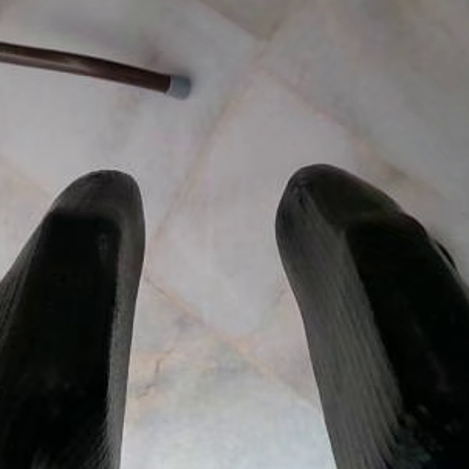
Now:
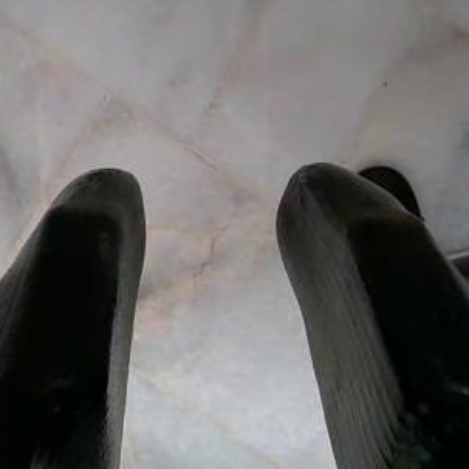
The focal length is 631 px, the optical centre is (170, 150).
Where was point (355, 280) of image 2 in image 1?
on the gripper
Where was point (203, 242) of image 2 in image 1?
[148, 364]
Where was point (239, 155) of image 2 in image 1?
[184, 280]
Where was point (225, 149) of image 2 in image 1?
[171, 273]
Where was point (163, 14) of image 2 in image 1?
[118, 141]
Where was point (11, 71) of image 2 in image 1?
out of view
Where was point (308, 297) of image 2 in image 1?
on the gripper
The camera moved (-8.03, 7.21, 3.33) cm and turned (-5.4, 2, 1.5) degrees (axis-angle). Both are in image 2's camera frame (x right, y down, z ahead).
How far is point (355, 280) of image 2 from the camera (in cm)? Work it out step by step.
In image 1: it moves with the camera, so can't triangulate
Depth by eye: about 6.9 cm
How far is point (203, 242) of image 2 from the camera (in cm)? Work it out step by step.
In image 1: (148, 364)
Lens distortion: small
Without the rotation = (148, 364) rotated by (5.4, -2, -1.5) degrees = (131, 301)
Shift in x = 131 - 203 = -72 px
Pixels from centre = 131 - 170 = -39 px
Depth = (focal length * move right - pixels from centre * move ahead) / shift = (631 * (-8.03) - (-39) * 3.33) / (-72) = (-5066.93 - (-129.87)) / (-72) = -4937.06 / (-72) = 68.6 cm
